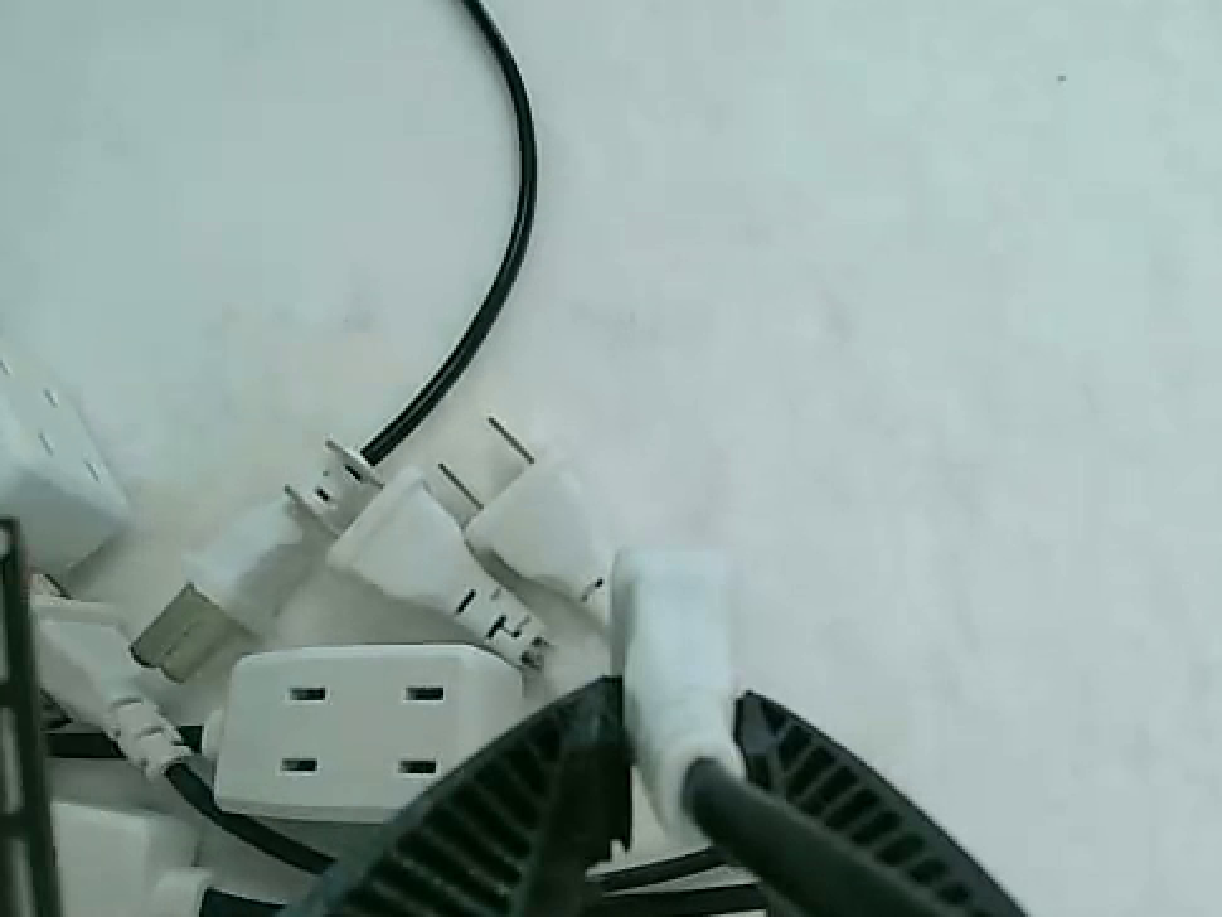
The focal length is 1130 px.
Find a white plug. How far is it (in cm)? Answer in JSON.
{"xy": [668, 623], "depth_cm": 12.9}
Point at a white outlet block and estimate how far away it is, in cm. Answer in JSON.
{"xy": [366, 726], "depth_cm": 18.6}
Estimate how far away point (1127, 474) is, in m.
0.20
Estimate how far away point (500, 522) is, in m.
0.20
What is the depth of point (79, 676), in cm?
20.6
